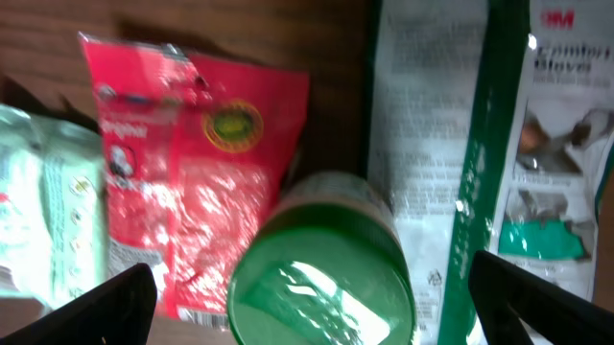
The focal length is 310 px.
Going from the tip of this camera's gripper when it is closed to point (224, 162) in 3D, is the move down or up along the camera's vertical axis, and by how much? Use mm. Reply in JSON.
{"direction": "up", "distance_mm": 39}

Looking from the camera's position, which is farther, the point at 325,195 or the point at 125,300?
the point at 325,195

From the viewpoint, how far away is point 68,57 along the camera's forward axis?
17.6 cm

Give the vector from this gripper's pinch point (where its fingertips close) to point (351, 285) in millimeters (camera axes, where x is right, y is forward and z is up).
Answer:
(15, 4, -1)

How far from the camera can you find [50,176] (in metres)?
0.165

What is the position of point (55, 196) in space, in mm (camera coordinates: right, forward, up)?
(-136, 168, -14)

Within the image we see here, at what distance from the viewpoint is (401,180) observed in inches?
6.62

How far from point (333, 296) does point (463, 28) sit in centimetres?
13.8

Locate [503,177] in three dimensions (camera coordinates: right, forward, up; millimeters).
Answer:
(104, 161, -3)

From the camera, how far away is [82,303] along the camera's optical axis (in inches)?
2.66

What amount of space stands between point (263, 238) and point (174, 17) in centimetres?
13.7

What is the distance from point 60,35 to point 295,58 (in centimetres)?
13.3

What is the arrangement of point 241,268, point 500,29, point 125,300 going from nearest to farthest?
point 125,300 → point 241,268 → point 500,29

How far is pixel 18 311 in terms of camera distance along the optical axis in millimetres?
218

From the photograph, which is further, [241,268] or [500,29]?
[500,29]

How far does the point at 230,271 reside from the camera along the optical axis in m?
0.165

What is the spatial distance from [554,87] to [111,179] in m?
0.225

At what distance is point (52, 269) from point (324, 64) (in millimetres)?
200

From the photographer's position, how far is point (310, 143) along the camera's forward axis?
177mm

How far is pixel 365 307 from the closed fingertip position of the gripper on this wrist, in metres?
0.022

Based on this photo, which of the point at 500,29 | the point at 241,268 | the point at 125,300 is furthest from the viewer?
the point at 500,29

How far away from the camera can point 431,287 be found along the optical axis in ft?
0.587

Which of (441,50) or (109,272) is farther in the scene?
(109,272)

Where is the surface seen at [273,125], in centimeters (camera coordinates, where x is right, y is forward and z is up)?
(-1.5, 15.6, 2.3)

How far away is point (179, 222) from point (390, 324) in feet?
0.366

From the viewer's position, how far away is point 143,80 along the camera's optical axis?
0.157 metres

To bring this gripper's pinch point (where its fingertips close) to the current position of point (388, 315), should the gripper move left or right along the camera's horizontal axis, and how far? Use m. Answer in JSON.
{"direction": "right", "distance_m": 0.027}
